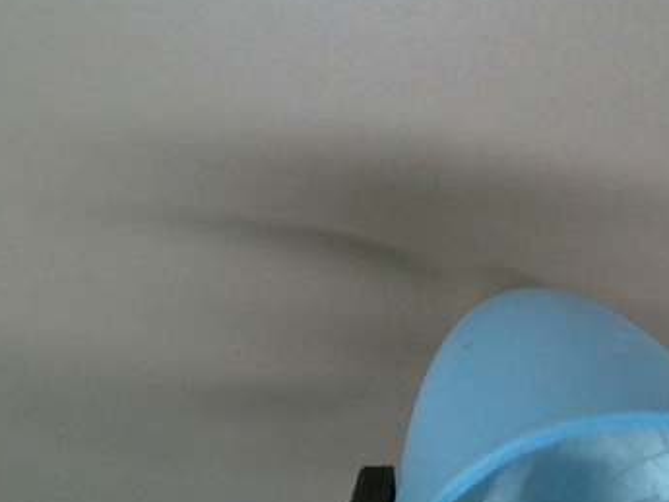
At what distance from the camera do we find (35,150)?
0.237 m

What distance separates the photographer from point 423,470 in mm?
133

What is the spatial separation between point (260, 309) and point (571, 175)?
0.356 ft

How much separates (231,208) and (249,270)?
0.82 inches

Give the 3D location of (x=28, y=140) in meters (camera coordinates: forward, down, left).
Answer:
(0.236, -0.033, 0.089)

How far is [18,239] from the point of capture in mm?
246

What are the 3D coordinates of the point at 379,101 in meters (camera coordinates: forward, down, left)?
(0.227, -0.045, -0.014)

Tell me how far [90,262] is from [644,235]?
177 mm

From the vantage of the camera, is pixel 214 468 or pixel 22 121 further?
pixel 214 468

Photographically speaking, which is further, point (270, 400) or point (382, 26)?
point (270, 400)

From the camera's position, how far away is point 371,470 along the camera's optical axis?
0.161 meters

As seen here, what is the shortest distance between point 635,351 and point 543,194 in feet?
0.276

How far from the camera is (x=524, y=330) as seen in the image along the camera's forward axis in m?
0.173

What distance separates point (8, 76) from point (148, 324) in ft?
0.277

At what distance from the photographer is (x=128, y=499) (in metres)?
0.274

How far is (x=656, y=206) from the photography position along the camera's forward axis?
232 millimetres

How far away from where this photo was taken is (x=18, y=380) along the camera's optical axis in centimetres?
26.1

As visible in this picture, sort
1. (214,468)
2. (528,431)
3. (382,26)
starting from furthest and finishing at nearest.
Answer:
(214,468), (382,26), (528,431)

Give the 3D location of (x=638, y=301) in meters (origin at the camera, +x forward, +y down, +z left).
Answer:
(0.241, 0.017, -0.102)

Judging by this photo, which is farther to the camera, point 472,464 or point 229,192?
point 229,192

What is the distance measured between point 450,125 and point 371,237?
0.143 ft

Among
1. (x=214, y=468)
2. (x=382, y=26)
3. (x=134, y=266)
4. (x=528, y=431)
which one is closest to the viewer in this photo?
(x=528, y=431)

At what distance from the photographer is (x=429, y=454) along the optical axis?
0.447ft
